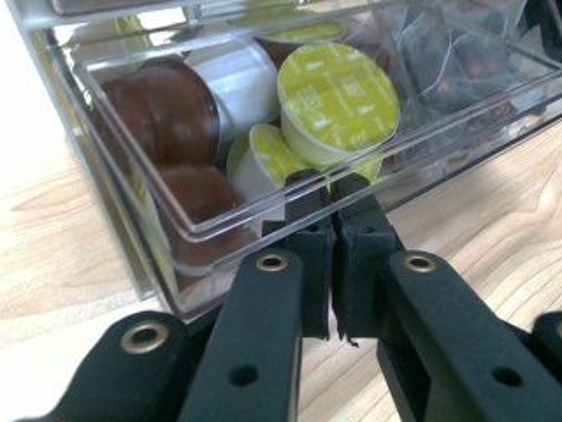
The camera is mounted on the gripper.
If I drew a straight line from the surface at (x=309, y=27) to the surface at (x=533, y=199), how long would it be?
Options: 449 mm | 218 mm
218 mm
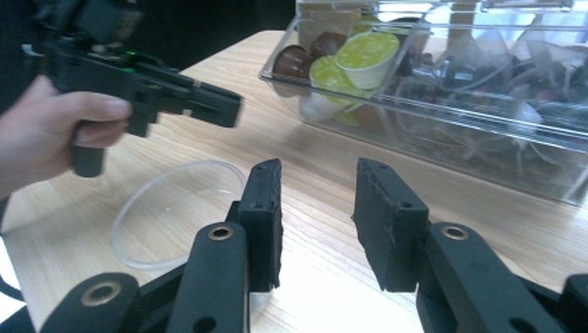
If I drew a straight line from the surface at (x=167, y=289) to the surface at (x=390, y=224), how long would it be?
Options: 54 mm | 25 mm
54 mm
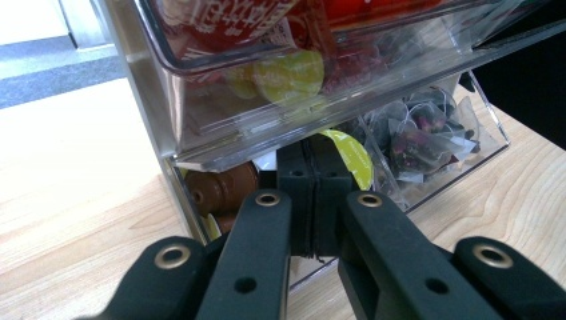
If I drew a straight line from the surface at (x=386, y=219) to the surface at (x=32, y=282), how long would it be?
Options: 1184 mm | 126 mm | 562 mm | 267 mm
267 mm
